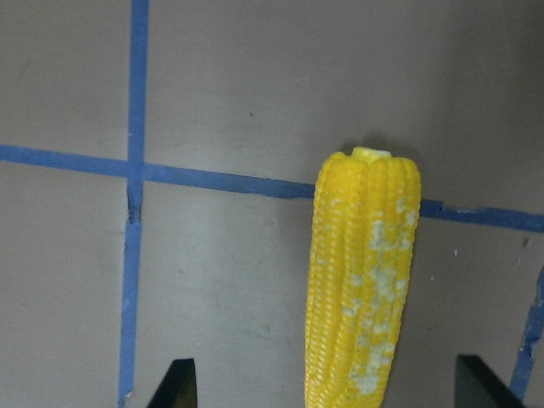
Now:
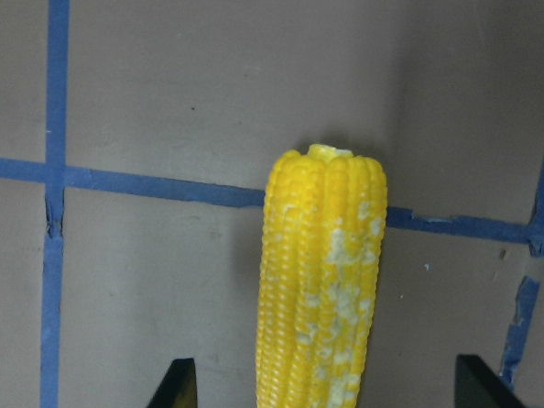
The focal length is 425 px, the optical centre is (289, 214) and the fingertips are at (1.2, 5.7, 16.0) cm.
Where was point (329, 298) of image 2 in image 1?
[370, 279]
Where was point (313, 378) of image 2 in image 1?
[356, 344]
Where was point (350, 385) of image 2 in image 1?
[386, 352]
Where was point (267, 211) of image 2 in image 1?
[317, 204]
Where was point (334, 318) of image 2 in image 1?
[375, 295]
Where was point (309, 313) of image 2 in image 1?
[353, 290]
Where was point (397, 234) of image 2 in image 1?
[429, 223]
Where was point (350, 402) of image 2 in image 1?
[386, 366]
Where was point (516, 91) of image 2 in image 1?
[540, 98]
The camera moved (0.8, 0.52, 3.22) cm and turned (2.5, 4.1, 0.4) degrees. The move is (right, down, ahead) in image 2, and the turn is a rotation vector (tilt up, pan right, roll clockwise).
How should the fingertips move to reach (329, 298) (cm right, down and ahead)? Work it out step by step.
In image 1: (370, 279)
Lens distortion: small
Without the rotation = (370, 279) rotated by (-2.5, -4.1, -0.4) degrees = (340, 297)
Parallax in x = 340 - 329 = 11 px
Pixels from centre = 340 - 289 = 51 px
Depth = (focal length * move right - pixels from centre * move ahead) / parallax = (425 * 0.8 - 51 * 3.22) / 11 = (340 - 164.22) / 11 = 175.78 / 11 = 16.0 cm
Right of the camera = (x - centre x) * depth / focal length = (329 - 289) * 16.0 / 425 = 1.5 cm
Down from the camera = (y - centre y) * depth / focal length = (298 - 214) * 16.0 / 425 = 3.2 cm
From the fingertips = (right, down, depth) - fingertips = (1.5, 3.2, 16.0) - (1.2, 5.7, 16.0) = (0.3, -2.5, 0.0) cm
Would the fingertips close on that exact spot? no
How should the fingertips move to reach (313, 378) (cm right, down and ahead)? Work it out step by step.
In image 1: (356, 344)
Lens distortion: small
Without the rotation = (356, 344) rotated by (-2.5, -4.1, -0.4) degrees = (327, 363)
Parallax in y = 363 - 378 = -15 px
Pixels from centre = 363 - 214 = 149 px
Depth = (focal length * move down - pixels from centre * move ahead) / parallax = (425 * 0.52 - 149 * 3.22) / (-15) = (221 - 479.78) / (-15) = -258.78 / (-15) = 17.3 cm
Right of the camera = (x - centre x) * depth / focal length = (313 - 289) * 17.3 / 425 = 1.0 cm
Down from the camera = (y - centre y) * depth / focal length = (378 - 214) * 17.3 / 425 = 6.7 cm
From the fingertips = (right, down, depth) - fingertips = (1.0, 6.7, 17.3) - (1.2, 5.7, 16.0) = (-0.2, 1.0, 1.3) cm
Would the fingertips close on that exact spot? maybe
